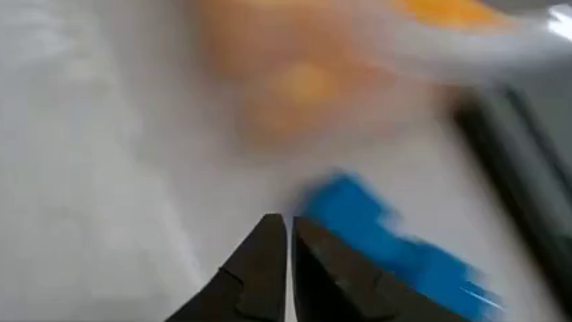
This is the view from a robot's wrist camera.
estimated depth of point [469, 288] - 24.2 centimeters
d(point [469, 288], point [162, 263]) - 16.3 centimeters
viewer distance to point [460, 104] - 32.9 centimeters
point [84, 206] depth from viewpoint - 21.3 centimeters
